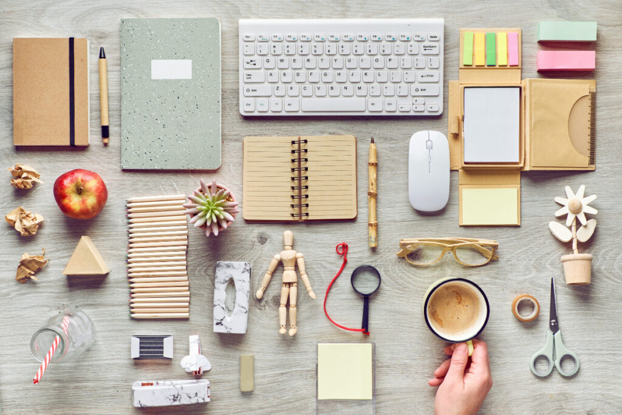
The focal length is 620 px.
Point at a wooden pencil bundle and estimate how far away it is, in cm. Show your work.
Location: (157, 258)
Endpoints: (156, 196), (160, 318)
Apparent size = √((160 − 156)² + (318 − 196)²) = 122 px
Physical size ≈ 17.2 cm
Depth = focal length × physical size / apparent size = 620 × 17.2 / 122 = 87.4 cm
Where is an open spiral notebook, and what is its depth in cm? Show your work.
Location: (299, 178)
Endpoints: (243, 180), (355, 175)
Apparent size = √((355 − 243)² + (180 − 175)²) = 112 px
Physical size ≈ 15.8 cm
Depth = focal length × physical size / apparent size = 620 × 15.8 / 112 = 87.5 cm
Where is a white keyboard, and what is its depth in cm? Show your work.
Location: (340, 67)
Endpoints: (239, 67), (441, 65)
Apparent size = √((441 − 239)² + (67 − 65)²) = 202 px
Physical size ≈ 28.3 cm
Depth = focal length × physical size / apparent size = 620 × 28.3 / 202 = 86.9 cm
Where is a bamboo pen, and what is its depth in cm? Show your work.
Location: (372, 195)
Endpoints: (372, 137), (372, 246)
Apparent size = 246 − 137 = 109 px
Physical size ≈ 15.4 cm
Depth = focal length × physical size / apparent size = 620 × 15.4 / 109 = 87.6 cm
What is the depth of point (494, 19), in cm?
87.1
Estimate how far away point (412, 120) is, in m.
0.88
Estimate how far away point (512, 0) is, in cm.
87.2
